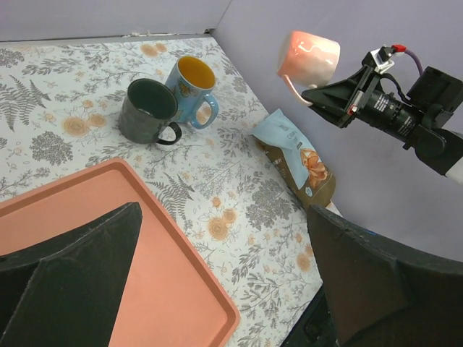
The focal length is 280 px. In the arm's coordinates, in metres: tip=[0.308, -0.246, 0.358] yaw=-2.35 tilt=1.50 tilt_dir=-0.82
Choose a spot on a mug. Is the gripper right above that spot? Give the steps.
Mug: at (310, 54)
Spot straight below the gripper: (95, 308)
Gap right in the picture ~ 0.190 m
Gap up in the picture ~ 0.367 m
Picture right, in the arm's axes = (cos(yaw), sin(yaw)) = (cos(-2.35), sin(-2.35)) = (-0.703, -0.711)
Picture up, in the arm's axes = (-sin(yaw), cos(yaw)) = (0.711, -0.703)
Move = gap right * picture right + gap up * picture up = 0.190 * (-0.703, -0.711) + 0.367 * (0.711, -0.703) = (0.127, -0.393) m
New position = tip + move = (0.308, -0.246) + (0.127, -0.393) = (0.435, -0.639) m
Distance to move = sqrt(0.127**2 + (-0.393)**2) = 0.413 m
Lined up (within 0.02 m)? 0.413 >= 0.02, so no
